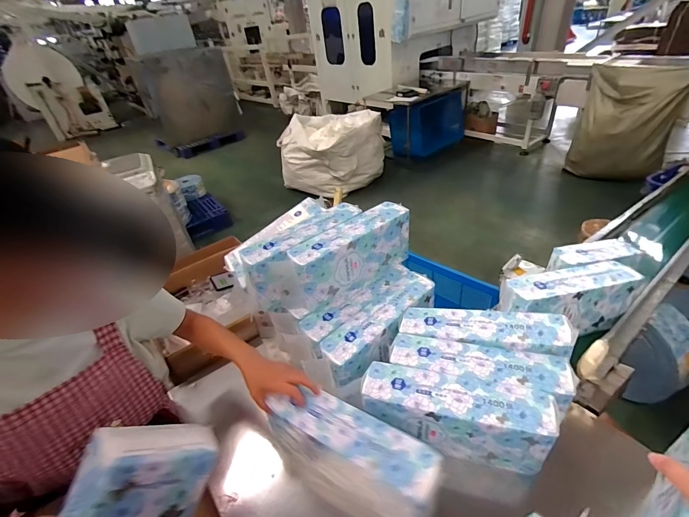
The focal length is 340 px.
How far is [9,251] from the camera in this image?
0.433 meters

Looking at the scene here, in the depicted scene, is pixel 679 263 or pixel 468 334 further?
pixel 679 263

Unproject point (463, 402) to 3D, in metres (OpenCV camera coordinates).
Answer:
(0.226, 0.274, 0.640)

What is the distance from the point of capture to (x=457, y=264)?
260.3 centimetres

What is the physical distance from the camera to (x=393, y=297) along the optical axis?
2.904 ft

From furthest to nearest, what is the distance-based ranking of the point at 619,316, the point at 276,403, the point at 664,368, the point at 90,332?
the point at 664,368 > the point at 619,316 > the point at 276,403 > the point at 90,332

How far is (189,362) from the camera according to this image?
90.6cm

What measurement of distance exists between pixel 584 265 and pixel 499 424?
524 mm

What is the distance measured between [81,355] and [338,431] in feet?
1.526

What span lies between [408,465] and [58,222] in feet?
2.136

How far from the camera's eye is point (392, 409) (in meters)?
0.667

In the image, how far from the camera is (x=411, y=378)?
693mm

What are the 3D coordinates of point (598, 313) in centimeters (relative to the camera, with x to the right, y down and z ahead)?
(64.1, 13.9, 85.1)

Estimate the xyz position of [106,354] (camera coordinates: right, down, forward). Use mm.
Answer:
(-430, 173, 609)

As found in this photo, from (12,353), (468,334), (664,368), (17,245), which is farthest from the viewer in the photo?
(664,368)

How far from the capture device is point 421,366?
28.12 inches

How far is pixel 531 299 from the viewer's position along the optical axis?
2.494 ft

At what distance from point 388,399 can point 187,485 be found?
0.366m

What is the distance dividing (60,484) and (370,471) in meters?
0.525

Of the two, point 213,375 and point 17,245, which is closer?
point 17,245

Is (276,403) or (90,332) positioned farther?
(276,403)

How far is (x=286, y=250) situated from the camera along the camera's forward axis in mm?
841

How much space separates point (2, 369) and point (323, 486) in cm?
68.9
